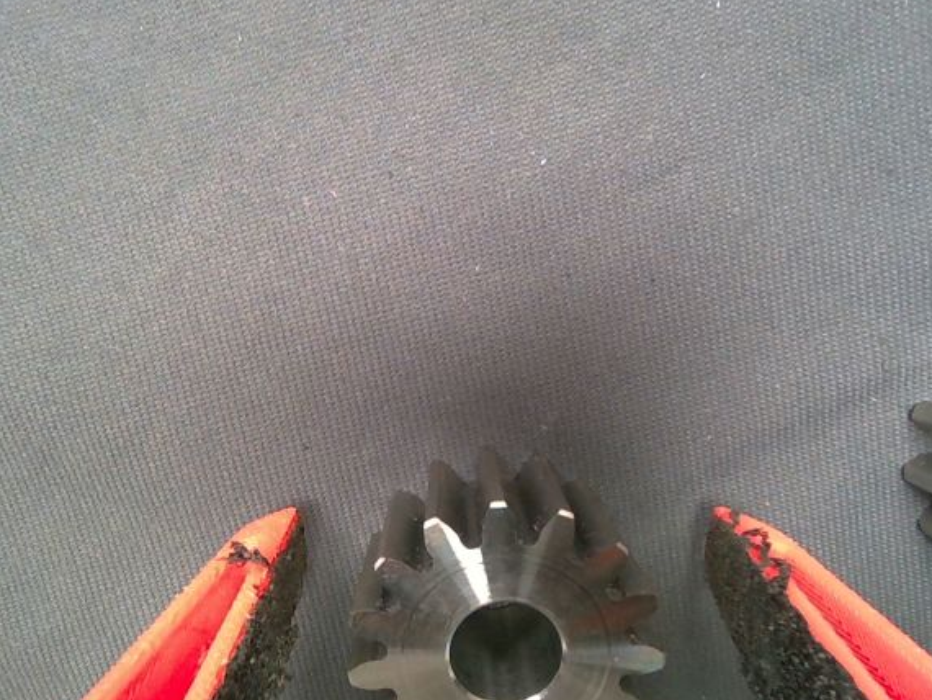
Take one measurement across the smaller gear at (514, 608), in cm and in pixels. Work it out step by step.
Actual size ≈ 3.9 cm
Edges: (353, 608), (653, 608)
Size in pixels = 653 − 353 = 300 px
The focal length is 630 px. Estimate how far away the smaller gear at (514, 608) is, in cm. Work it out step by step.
Depth = focal length × actual size ÷ size in pixels = 630 × 3.9 ÷ 300 = 8.2 cm
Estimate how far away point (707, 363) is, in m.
0.10
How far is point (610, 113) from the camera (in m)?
0.10
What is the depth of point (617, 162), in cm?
9.6
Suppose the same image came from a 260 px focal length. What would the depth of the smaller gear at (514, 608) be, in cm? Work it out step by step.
Depth = focal length × actual size ÷ size in pixels = 260 × 3.9 ÷ 300 = 3.4 cm
